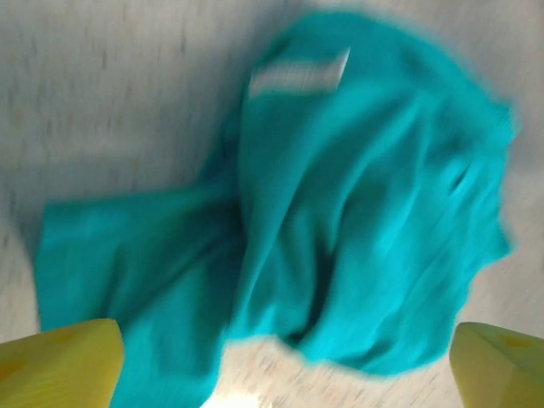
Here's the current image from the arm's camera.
Distance of the surface at column 518, row 63 from the lens? Use centimetres. Just the number.
44.6
Distance of the surface at column 536, row 230 from the lens? Use centimetres. Just the number.
43.7
Distance of the surface at column 156, row 288 from the lens? Use centimetres. Just the number.
15.8
Distance of the surface at column 360, row 386 from the lens? Use centimetres. Just the number.
24.3
Distance of the surface at column 288, row 252 from the lens? Use centimetres. Just the number.
14.9
Distance of the surface at column 94, row 61 from the lens? Use centimetres. Just the number.
16.5
